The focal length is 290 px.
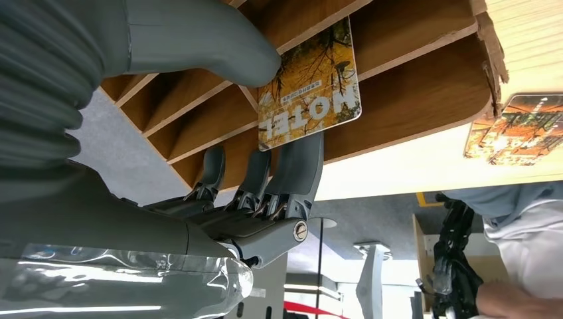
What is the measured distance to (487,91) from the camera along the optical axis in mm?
106

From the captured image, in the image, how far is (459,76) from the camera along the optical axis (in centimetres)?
11.7

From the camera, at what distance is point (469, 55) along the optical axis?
118 mm

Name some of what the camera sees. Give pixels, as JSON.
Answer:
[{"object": "wooden card holder", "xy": [411, 86]}, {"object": "yellow card", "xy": [312, 86]}]
